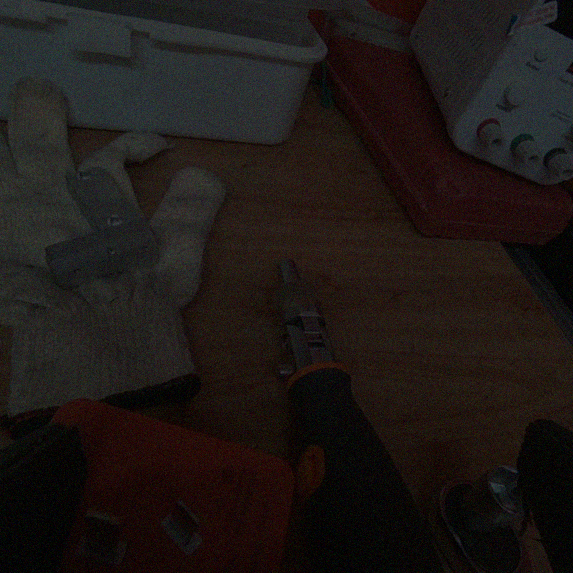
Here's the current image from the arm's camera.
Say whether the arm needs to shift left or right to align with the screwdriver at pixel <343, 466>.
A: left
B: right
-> B
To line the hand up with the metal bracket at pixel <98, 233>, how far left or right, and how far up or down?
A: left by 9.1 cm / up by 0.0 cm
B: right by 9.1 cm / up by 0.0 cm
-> A
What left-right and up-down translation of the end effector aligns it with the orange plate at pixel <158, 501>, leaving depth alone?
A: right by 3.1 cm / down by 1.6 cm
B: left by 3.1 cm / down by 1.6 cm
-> B
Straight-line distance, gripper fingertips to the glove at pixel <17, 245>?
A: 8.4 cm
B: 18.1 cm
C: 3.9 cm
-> B
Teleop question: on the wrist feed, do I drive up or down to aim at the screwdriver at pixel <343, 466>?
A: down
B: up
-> A
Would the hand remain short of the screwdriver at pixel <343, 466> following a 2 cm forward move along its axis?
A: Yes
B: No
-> A
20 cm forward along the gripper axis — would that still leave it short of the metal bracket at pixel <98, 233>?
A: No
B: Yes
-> A
